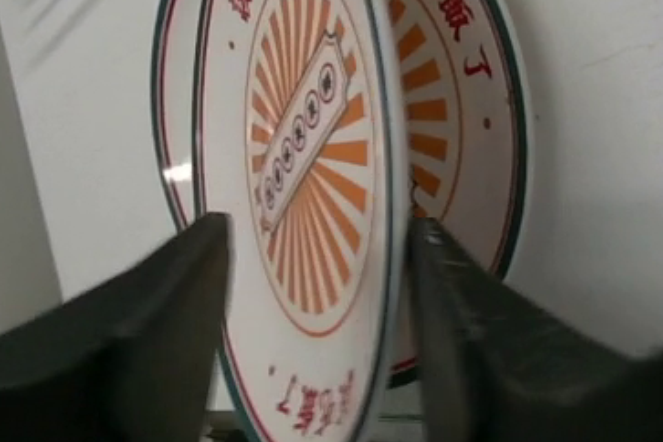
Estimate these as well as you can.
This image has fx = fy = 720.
[request] Depth of the plate at (302, 157) from the viewer?
[reply] 194 mm
[request] How far to the left or right of where the gripper is pointing is the plate at (302, 157)?
[reply] Left by 6 mm
